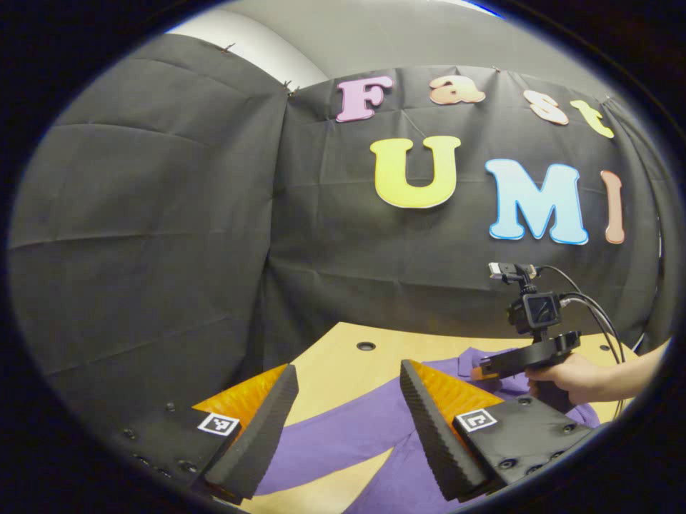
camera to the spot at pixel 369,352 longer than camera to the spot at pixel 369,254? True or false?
false
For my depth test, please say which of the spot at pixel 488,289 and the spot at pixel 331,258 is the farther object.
the spot at pixel 331,258
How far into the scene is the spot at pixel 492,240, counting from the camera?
65.9 cm
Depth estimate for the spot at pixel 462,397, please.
8.1 cm
